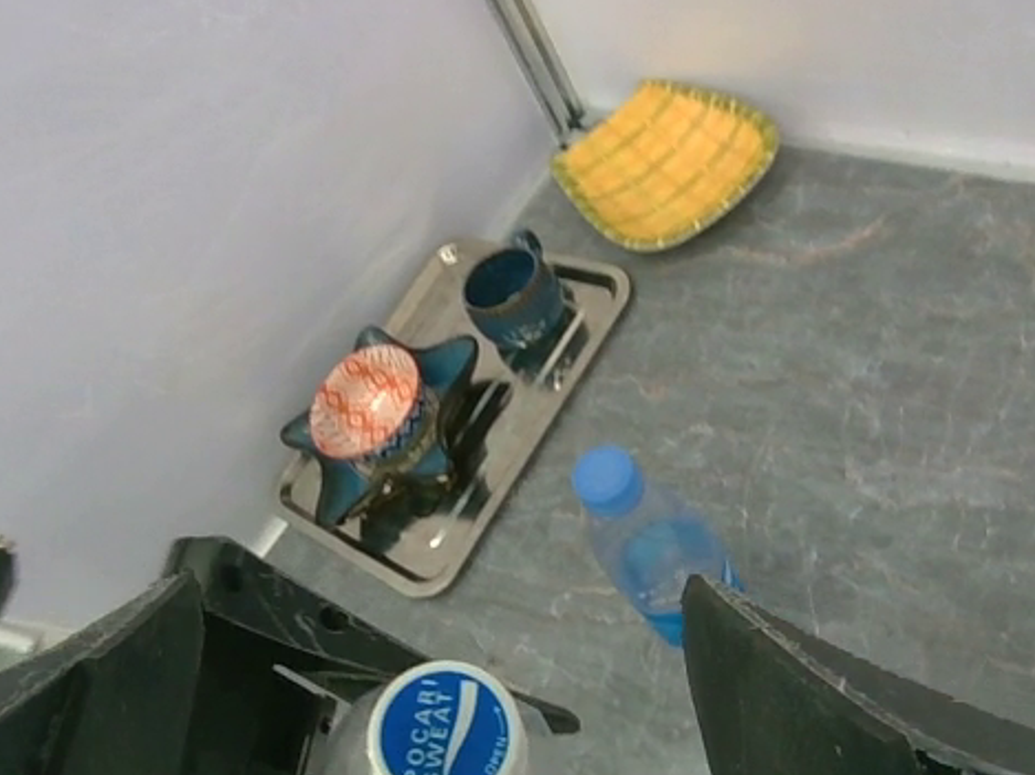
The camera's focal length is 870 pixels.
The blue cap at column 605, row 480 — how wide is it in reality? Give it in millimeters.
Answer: 32mm
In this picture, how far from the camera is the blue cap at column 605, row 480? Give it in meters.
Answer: 0.424m
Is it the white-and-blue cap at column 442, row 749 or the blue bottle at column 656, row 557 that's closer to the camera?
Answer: The white-and-blue cap
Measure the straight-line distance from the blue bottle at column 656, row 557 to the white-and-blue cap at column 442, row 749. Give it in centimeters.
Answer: 31.7cm
